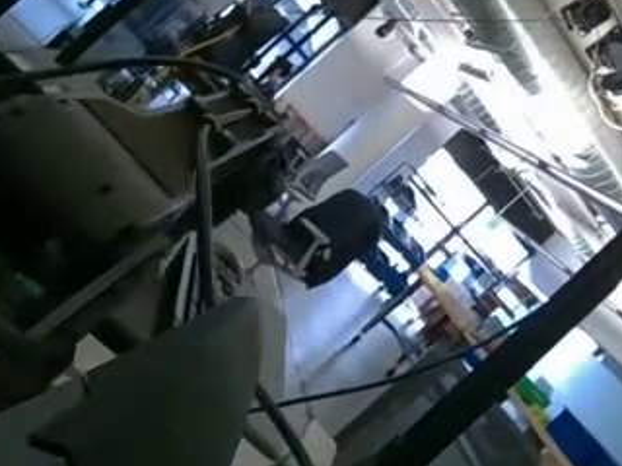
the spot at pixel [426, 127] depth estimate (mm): 5230
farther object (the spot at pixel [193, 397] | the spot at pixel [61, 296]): spot at pixel [61, 296]
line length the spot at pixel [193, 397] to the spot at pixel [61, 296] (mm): 172
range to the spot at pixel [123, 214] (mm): 243
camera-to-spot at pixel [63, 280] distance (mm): 242
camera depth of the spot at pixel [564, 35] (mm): 4180
